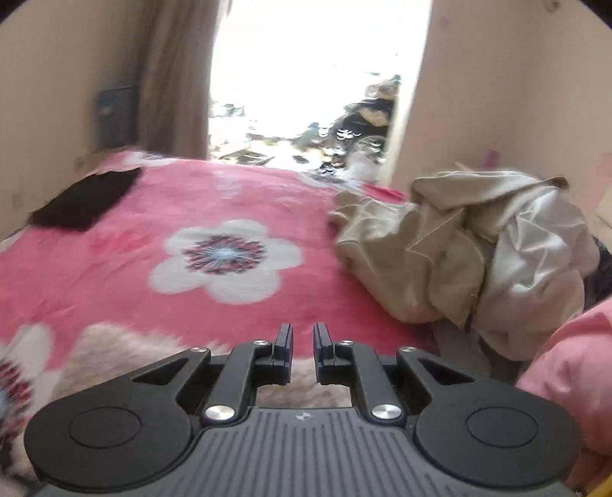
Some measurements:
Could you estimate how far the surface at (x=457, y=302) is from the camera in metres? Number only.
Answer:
0.33
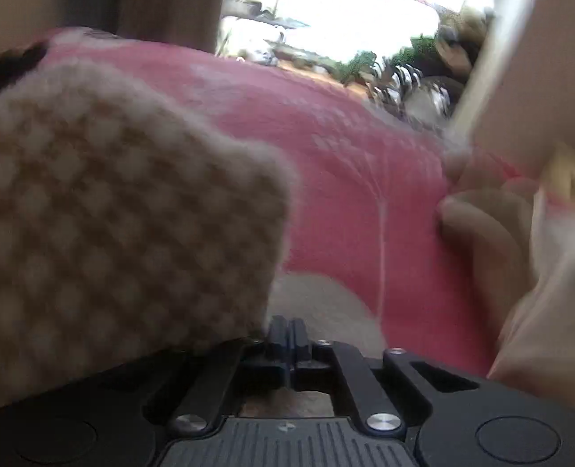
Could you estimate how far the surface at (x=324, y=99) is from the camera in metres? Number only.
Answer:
0.43
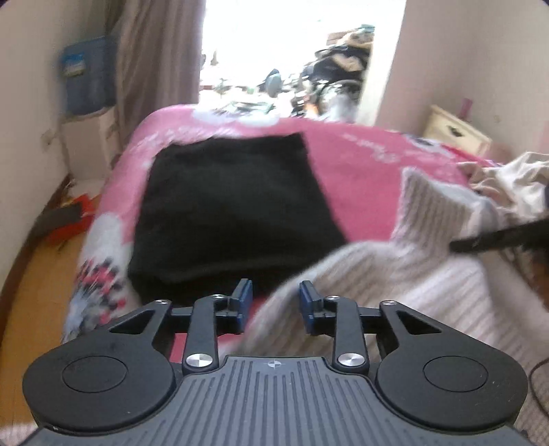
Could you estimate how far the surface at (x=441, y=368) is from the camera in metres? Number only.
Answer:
0.06
